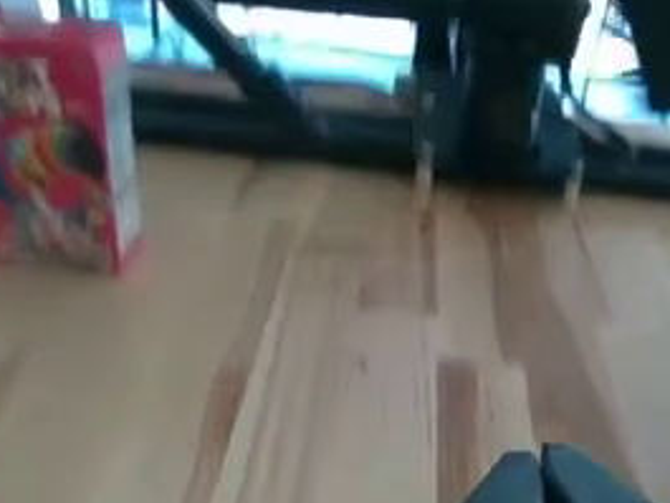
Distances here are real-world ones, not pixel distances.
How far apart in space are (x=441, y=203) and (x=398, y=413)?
230 mm

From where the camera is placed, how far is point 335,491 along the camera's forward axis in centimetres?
32.5

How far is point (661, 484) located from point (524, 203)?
0.917ft

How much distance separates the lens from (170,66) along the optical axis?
714 millimetres

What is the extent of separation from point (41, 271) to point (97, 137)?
0.277 ft

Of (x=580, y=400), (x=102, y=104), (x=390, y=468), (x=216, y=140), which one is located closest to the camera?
(x=390, y=468)

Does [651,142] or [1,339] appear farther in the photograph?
[651,142]

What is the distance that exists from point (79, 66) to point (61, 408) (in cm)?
15.8

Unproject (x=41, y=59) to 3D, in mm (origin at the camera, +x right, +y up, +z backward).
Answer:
(-131, 86, -411)

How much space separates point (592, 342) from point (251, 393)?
7.17 inches

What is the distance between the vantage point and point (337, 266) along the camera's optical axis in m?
0.484

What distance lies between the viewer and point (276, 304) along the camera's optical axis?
1.460 feet

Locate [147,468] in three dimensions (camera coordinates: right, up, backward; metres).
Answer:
(-0.073, -0.087, -0.336)

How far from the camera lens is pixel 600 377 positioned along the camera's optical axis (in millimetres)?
398

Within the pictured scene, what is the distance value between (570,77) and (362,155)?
159 mm

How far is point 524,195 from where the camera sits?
1.922 ft

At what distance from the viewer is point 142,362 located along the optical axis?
0.396 m

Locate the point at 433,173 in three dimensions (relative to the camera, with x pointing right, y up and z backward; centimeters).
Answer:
(7.3, 5.6, -59.5)

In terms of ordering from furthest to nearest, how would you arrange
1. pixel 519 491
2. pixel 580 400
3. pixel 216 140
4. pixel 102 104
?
pixel 216 140, pixel 102 104, pixel 580 400, pixel 519 491

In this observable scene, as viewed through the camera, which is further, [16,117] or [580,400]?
[16,117]

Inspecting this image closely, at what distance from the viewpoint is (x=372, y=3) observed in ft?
2.887

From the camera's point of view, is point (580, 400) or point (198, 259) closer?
point (580, 400)

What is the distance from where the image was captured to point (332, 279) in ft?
1.547
